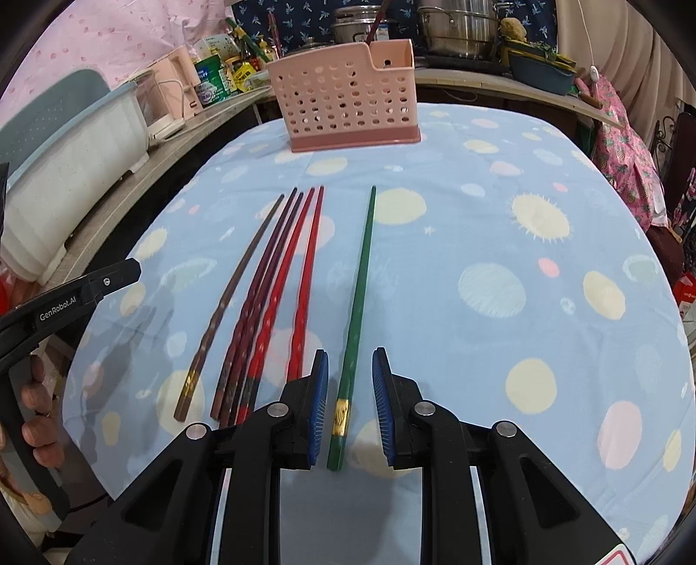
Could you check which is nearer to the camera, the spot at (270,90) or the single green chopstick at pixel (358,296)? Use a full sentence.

Between the spot at (270,90) and the single green chopstick at pixel (358,296), the one more in the foreground is the single green chopstick at pixel (358,296).

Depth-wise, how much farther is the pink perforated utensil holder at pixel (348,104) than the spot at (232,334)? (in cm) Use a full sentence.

The distance from the camera to the pink perforated utensil holder at pixel (348,104) minus the distance to the spot at (232,334) comes out to 9.7 centimetres.

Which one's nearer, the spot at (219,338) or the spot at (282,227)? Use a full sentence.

Out of the spot at (219,338) and the spot at (282,227), closest to the camera is the spot at (219,338).

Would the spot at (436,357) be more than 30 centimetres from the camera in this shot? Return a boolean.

False

